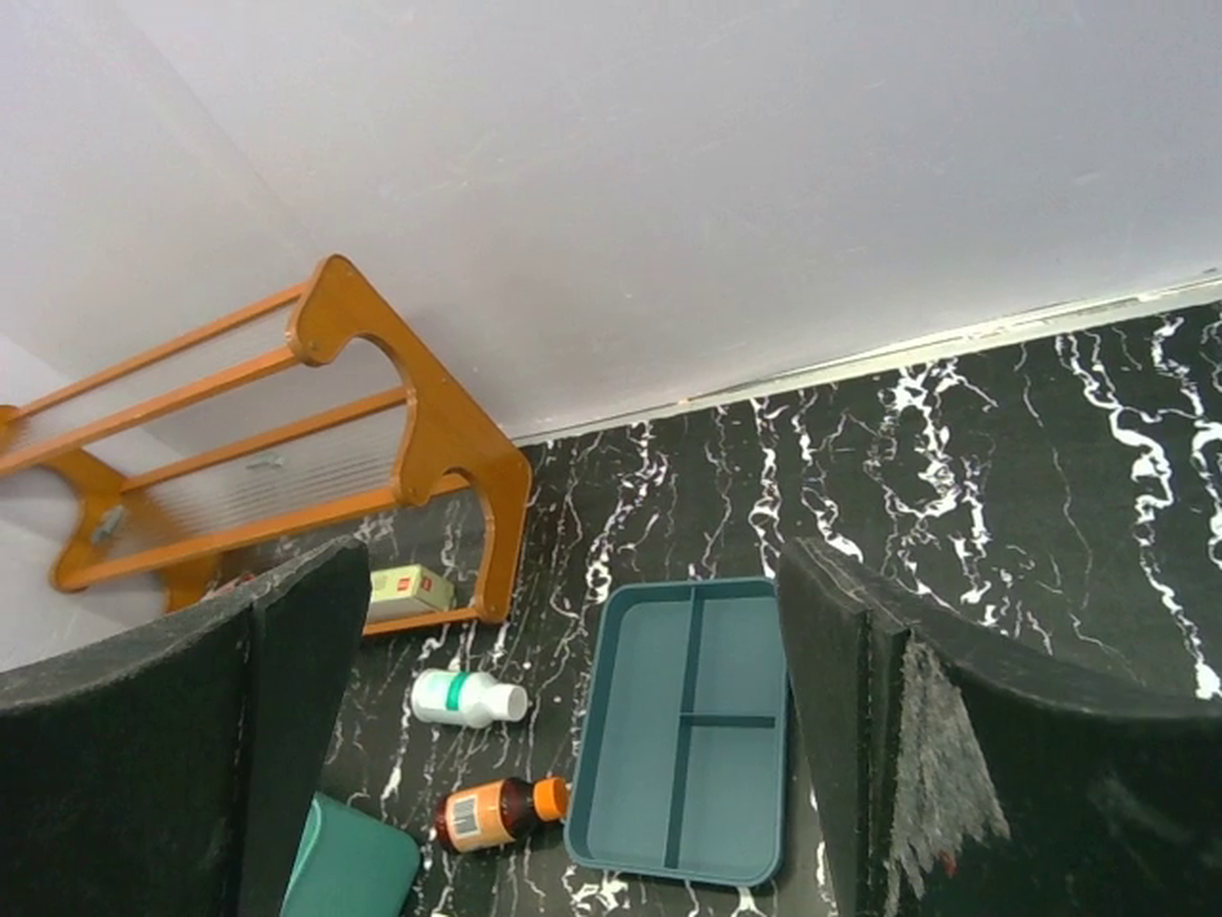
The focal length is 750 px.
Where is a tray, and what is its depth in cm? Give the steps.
Pixel: (680, 759)
Edges: (671, 877), (688, 584)
Apparent span = √((688 − 671)² + (877 − 584)²) = 293 px
True span ≈ 21.7 cm
Depth = focal length × true span ÷ apparent span = 750 × 21.7 ÷ 293 = 55.5 cm
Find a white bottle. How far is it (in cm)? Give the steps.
Pixel: (464, 698)
Edges: (467, 724), (471, 673)
Apparent span = √((471 − 467)² + (724 − 673)²) = 51 px
True span ≈ 4.1 cm
Depth = focal length × true span ÷ apparent span = 750 × 4.1 ÷ 51 = 60.3 cm
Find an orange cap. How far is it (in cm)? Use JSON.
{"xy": [548, 793], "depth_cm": 55.0}
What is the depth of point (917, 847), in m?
0.085
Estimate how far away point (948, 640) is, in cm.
8.9
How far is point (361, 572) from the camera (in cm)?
14.4
